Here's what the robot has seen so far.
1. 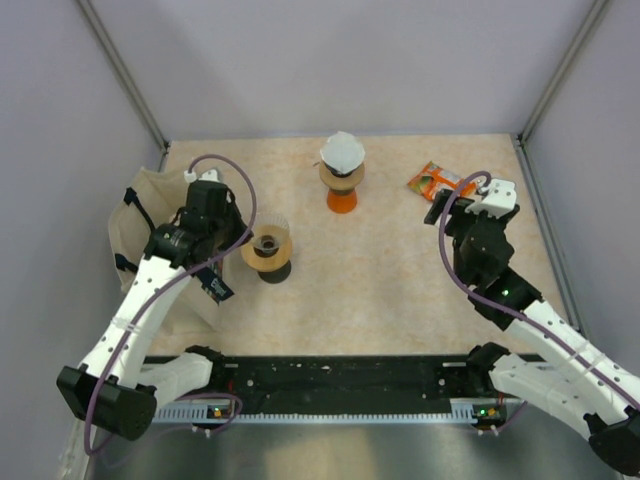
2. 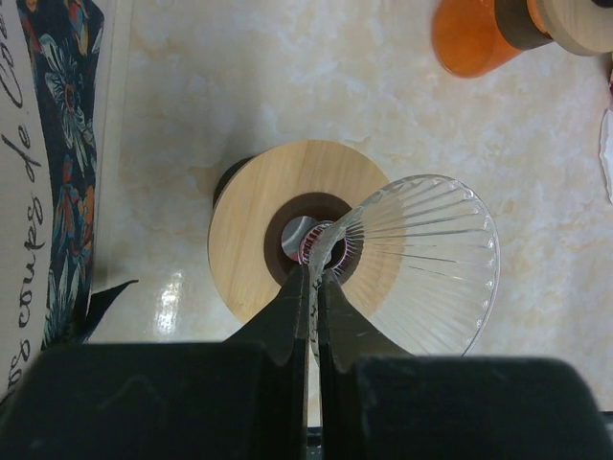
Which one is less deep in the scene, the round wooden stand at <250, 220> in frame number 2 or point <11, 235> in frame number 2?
Point <11, 235> in frame number 2.
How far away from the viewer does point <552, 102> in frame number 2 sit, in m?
~0.449m.
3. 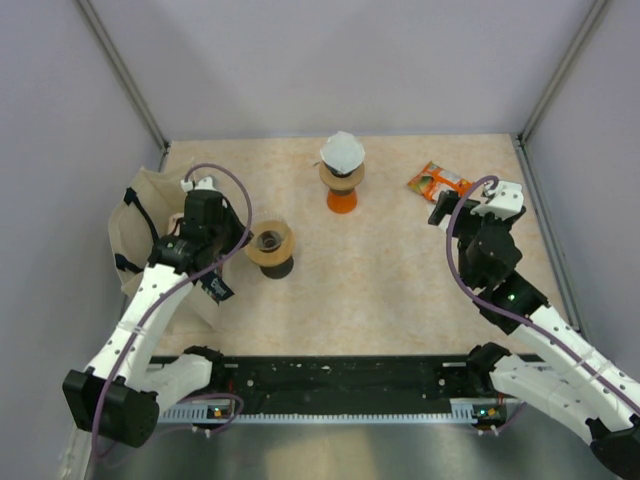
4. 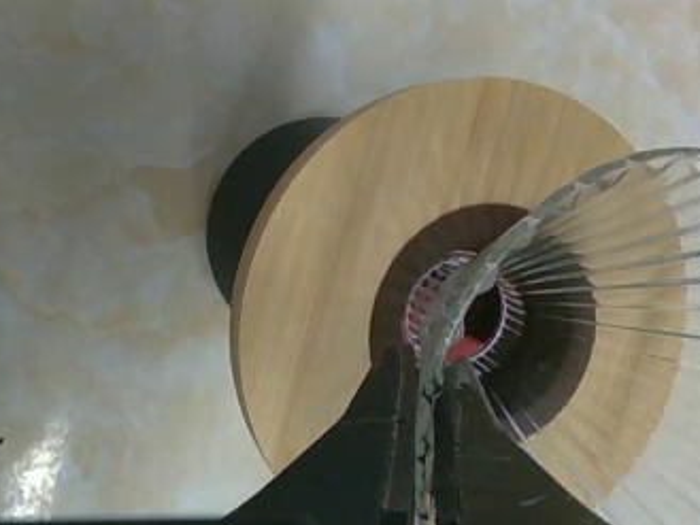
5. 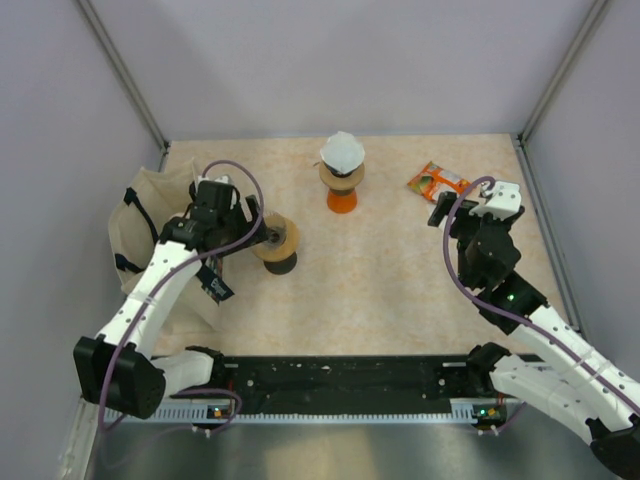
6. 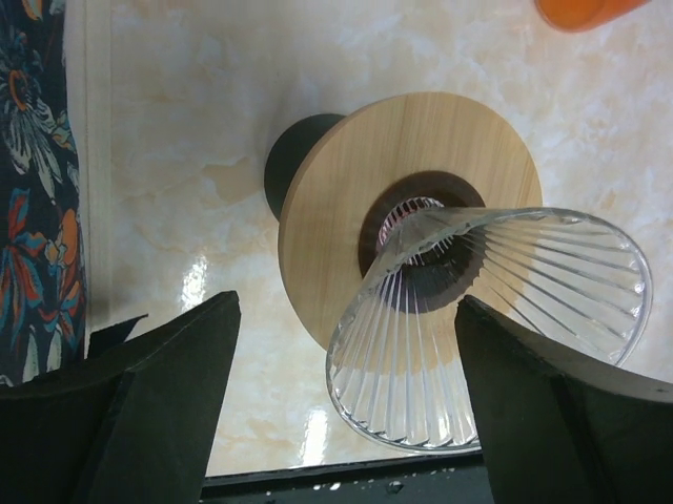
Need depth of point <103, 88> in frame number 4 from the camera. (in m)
~0.300m.
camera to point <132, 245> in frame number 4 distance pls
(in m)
~0.310m.
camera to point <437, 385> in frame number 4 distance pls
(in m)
~0.125m.
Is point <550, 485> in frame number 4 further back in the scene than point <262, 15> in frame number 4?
Nope.
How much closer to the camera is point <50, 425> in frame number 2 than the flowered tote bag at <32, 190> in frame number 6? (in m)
0.122m.
